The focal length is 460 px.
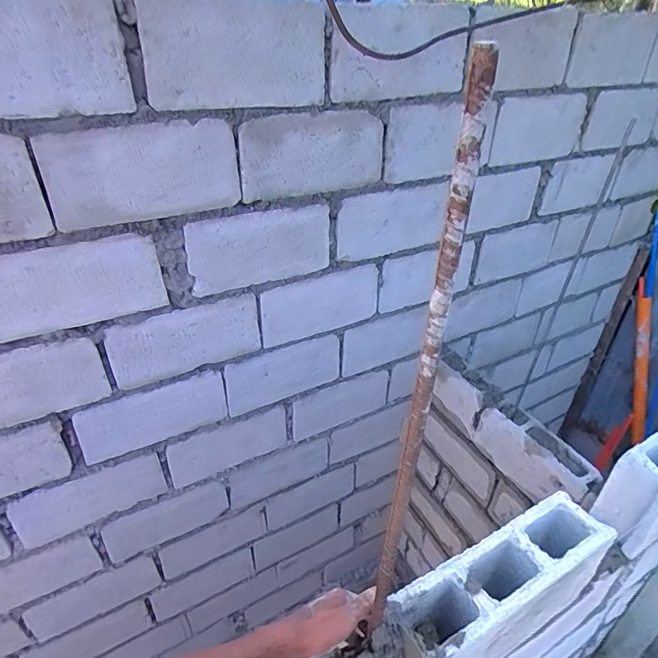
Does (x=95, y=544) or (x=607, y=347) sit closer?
(x=95, y=544)

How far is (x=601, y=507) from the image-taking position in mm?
869

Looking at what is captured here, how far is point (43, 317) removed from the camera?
1048 millimetres

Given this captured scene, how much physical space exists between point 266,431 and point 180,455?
11.42 inches

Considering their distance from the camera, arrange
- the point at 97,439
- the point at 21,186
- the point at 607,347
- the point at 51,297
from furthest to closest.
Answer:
the point at 607,347, the point at 97,439, the point at 51,297, the point at 21,186

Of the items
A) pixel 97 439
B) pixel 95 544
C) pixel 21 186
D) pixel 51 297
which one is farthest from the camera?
pixel 95 544

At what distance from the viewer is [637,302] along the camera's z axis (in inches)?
91.15

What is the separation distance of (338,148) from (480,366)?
125.1 centimetres

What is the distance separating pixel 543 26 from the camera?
51.59 inches

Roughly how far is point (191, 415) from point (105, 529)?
0.470 m

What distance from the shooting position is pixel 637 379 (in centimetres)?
235.9

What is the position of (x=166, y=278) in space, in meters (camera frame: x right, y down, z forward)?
(-0.401, -0.126, 1.128)

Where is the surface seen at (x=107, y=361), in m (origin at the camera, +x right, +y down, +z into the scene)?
(-0.567, 0.083, 1.167)

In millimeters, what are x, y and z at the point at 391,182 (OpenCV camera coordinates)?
(178, -420, 1307)

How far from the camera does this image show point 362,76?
1097mm

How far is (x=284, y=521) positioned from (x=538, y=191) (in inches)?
63.56

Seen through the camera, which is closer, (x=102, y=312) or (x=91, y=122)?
(x=91, y=122)

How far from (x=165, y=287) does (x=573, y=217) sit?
1585 millimetres

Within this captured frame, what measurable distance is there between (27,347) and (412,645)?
1022 mm

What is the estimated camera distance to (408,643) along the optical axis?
513mm

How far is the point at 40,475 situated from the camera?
1.233 metres

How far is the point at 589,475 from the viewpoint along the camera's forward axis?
1.302 m
